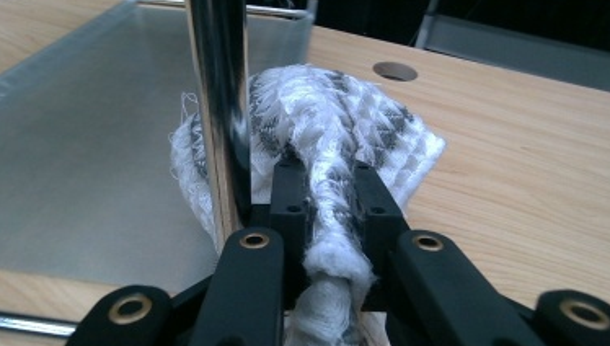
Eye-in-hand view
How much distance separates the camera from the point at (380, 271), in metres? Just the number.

0.082

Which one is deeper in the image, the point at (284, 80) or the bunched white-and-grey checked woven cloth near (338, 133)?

point at (284, 80)

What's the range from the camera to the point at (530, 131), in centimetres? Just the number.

32.2

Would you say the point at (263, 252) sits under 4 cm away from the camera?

no

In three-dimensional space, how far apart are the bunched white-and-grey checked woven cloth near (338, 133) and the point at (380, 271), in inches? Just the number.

1.7

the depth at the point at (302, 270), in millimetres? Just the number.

79

